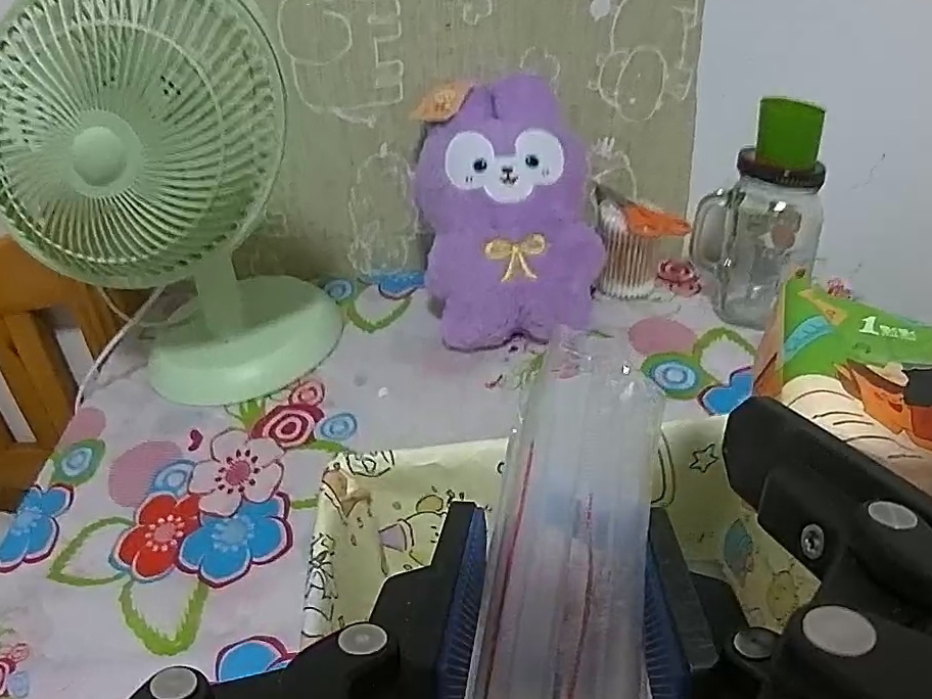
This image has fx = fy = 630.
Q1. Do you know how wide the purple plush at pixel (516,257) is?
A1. around 121 millimetres

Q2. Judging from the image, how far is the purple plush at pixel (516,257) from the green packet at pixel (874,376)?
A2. around 359 millimetres

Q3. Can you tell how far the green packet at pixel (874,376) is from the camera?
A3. around 125 millimetres

